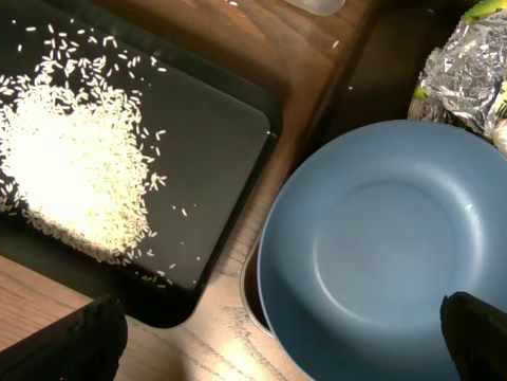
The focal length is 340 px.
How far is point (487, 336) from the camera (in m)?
0.077
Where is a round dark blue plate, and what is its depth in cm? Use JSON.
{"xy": [407, 223], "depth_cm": 27.7}
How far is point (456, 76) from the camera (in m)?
0.239
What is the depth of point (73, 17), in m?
0.265
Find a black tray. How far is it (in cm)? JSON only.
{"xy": [217, 112], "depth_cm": 27.1}
